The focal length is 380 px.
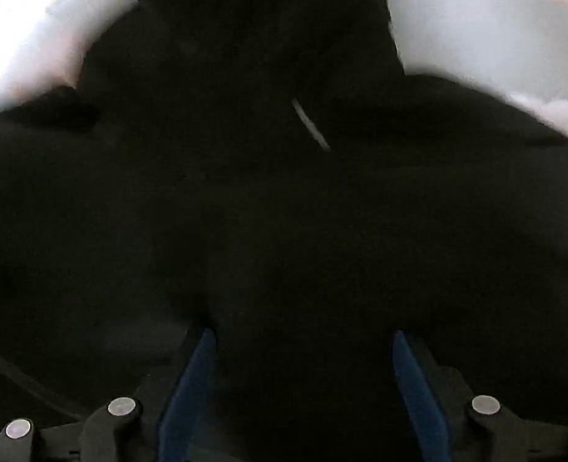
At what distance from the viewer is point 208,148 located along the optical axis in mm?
173

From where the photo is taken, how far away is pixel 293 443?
117mm

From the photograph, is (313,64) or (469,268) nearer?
(469,268)

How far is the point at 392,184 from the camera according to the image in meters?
0.148

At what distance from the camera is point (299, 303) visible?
13.6cm

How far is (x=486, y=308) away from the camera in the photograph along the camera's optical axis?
0.405 feet

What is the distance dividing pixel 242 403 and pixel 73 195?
4.92 inches

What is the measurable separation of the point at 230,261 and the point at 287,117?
76 mm

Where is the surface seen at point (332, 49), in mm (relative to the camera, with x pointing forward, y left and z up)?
(189, -25, 98)

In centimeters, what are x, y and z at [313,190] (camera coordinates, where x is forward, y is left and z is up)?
(15.3, -1.2, 1.6)

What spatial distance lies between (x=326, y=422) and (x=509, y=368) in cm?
6.9

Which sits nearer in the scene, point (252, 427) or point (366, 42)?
point (252, 427)

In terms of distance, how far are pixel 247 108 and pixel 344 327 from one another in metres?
0.114

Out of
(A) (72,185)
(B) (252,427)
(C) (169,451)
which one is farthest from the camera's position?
(A) (72,185)

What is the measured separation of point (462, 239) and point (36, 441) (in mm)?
151

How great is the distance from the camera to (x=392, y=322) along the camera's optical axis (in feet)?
0.420

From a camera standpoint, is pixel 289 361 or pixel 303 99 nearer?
pixel 289 361

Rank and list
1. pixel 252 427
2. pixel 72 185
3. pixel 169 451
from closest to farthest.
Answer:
pixel 169 451
pixel 252 427
pixel 72 185

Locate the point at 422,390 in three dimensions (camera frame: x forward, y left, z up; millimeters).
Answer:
(89, -36, -42)

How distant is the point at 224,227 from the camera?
0.500 feet

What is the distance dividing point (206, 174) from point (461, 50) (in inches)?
7.29

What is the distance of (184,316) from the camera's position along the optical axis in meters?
0.140

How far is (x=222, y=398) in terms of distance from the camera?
0.416 feet
